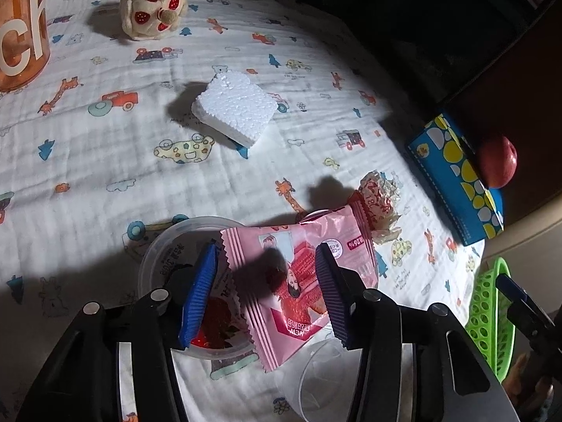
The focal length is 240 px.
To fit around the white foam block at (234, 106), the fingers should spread sixty millimetres.
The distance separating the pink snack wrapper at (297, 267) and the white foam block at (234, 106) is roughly one hundred thirty millimetres.
